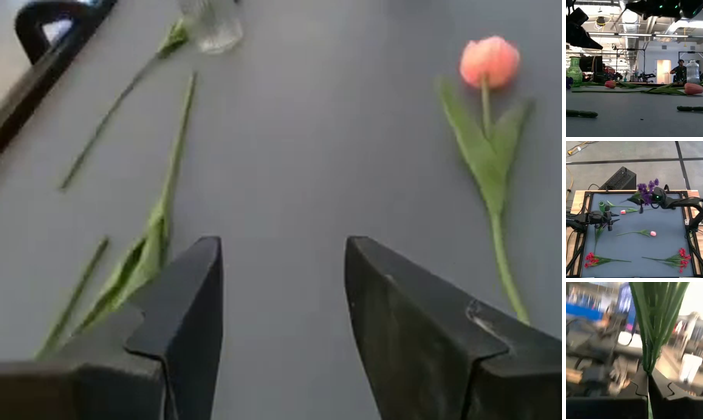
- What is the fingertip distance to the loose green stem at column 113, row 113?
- 368 mm, roughly.
